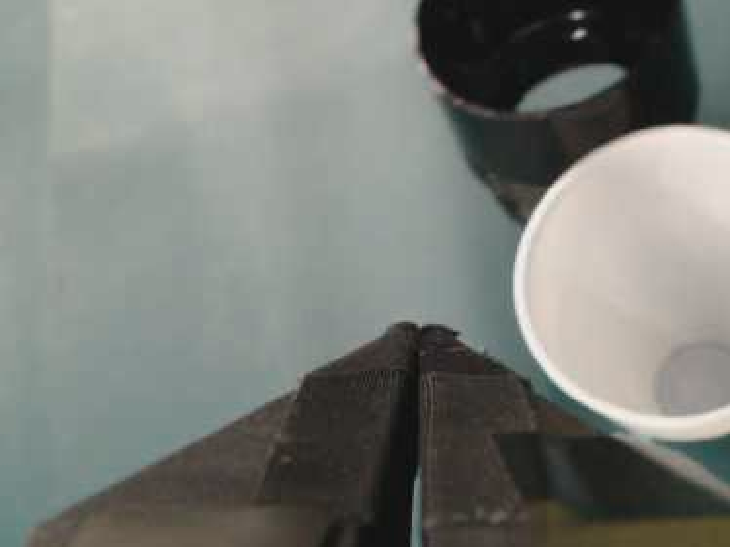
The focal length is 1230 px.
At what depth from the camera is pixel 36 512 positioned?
1.335ft

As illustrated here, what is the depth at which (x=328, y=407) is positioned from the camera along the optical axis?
0.094m

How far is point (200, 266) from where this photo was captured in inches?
16.90

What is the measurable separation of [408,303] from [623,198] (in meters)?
0.093

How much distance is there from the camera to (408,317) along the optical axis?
389mm

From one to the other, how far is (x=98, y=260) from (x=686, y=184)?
221 mm

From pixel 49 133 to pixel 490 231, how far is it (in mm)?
188

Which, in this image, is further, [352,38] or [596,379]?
[352,38]

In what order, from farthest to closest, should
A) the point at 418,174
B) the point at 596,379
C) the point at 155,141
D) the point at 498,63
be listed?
the point at 155,141 → the point at 418,174 → the point at 498,63 → the point at 596,379

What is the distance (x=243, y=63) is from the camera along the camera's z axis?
46.5cm

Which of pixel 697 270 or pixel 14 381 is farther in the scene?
pixel 14 381

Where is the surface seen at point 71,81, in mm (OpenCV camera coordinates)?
(-114, -75, 493)

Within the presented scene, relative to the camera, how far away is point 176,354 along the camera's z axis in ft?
1.364

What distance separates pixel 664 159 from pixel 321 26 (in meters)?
0.185

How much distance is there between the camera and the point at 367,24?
0.453m

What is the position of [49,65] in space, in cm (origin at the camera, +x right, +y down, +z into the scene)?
(-12.4, -8.2, 50.1)

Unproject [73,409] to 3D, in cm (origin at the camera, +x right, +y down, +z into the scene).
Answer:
(-9.8, 4.6, 42.1)

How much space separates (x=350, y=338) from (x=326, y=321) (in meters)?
0.012

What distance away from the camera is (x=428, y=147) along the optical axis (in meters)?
0.419

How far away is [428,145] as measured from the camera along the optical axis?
0.419 metres

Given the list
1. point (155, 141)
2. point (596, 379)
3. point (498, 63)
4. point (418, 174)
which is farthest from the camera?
point (155, 141)

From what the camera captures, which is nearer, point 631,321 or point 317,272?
point 631,321

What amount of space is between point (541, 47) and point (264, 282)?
120 millimetres
